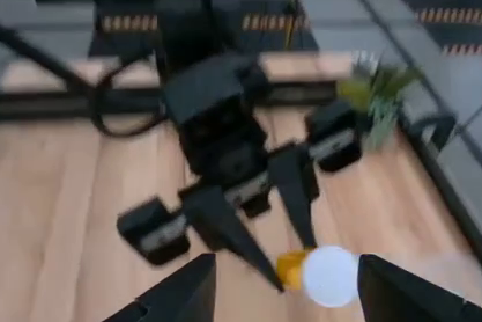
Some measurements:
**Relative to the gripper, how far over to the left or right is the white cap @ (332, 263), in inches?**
For the white cap @ (332, 263): 0.8 in to the right.

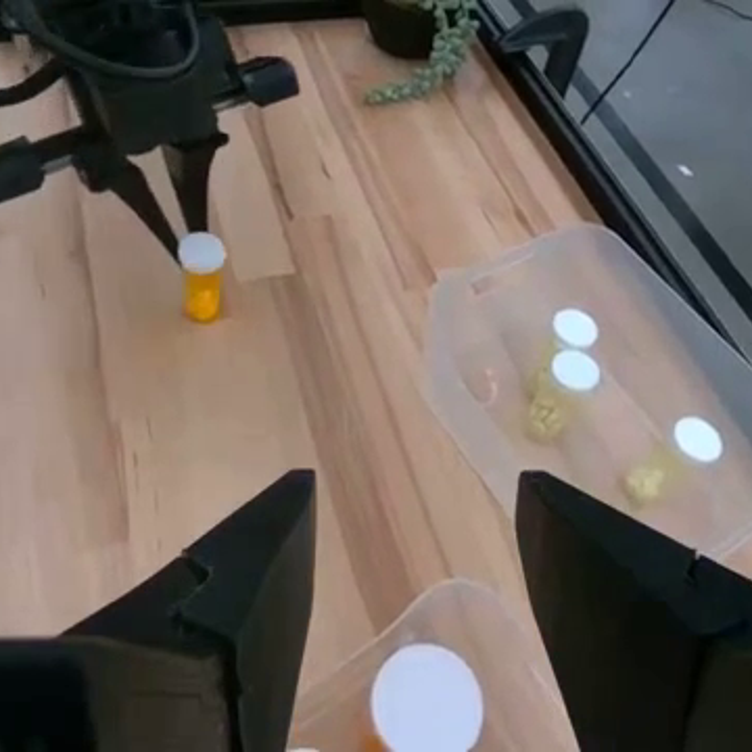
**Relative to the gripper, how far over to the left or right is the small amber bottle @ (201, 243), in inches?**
For the small amber bottle @ (201, 243): 4.3 in to the left.

